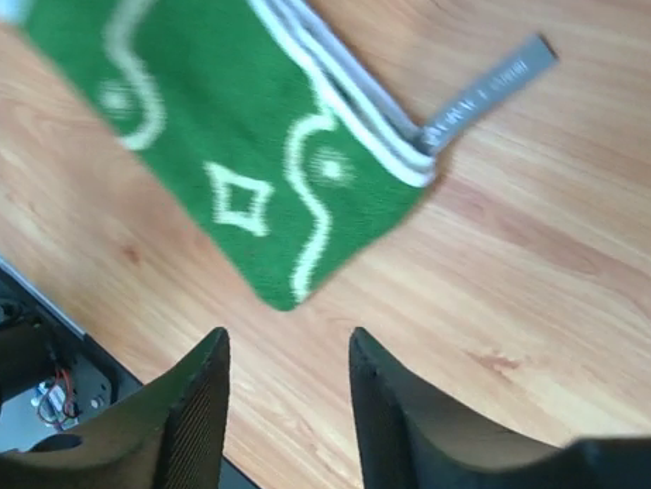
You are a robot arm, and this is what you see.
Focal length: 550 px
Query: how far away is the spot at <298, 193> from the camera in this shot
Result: Looks like 27 cm.
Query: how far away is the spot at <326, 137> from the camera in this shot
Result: Looks like 25 cm.
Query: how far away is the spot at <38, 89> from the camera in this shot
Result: Looks like 39 cm.
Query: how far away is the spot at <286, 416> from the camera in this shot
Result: Looks like 35 cm.
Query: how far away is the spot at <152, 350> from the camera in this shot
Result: Looks like 41 cm.
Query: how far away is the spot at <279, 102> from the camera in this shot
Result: Looks like 26 cm.
